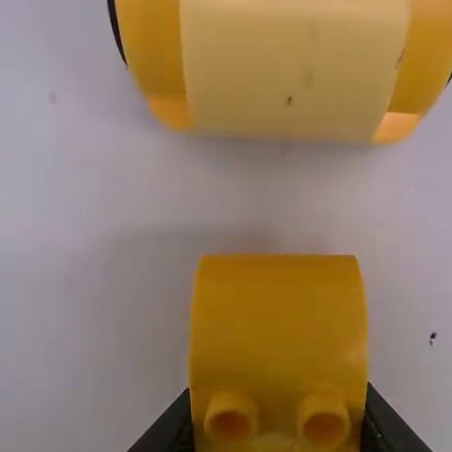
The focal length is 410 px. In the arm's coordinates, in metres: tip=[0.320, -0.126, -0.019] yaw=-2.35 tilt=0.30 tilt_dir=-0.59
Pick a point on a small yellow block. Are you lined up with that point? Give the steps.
Small yellow block: at (277, 327)
Spot straight below the gripper: (277, 406)
Gap right in the picture ≈ 0.002 m
Gap up in the picture ≈ 0.025 m
Picture right, in the arm's axes = (cos(yaw), sin(yaw)) = (cos(-2.35), sin(-2.35)) = (-0.703, -0.711)
Picture up, in the arm's axes = (-sin(yaw), cos(yaw)) = (0.711, -0.703)
Move = gap right * picture right + gap up * picture up = 0.002 * (-0.703, -0.711) + 0.025 * (0.711, -0.703) = (0.016, -0.019) m
New position = tip + move = (0.320, -0.126) + (0.016, -0.019) = (0.336, -0.145) m
Distance to move = sqrt(0.016^2 + (-0.019)^2) = 0.025 m
Lined up (within 0.02 m)? 0.025 >= 0.02, so no
